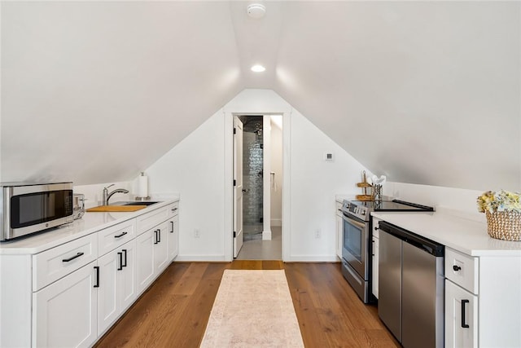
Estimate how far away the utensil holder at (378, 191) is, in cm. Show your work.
Edge pixels: (377, 184), (377, 200)
True size ≈ 19.4 cm
Size in pixels = 200 - 184 = 16 px
Focal length ≈ 270 px
Distance = focal length · true size / size in pixels = 270 · 19.4 / 16 = 327.4 cm
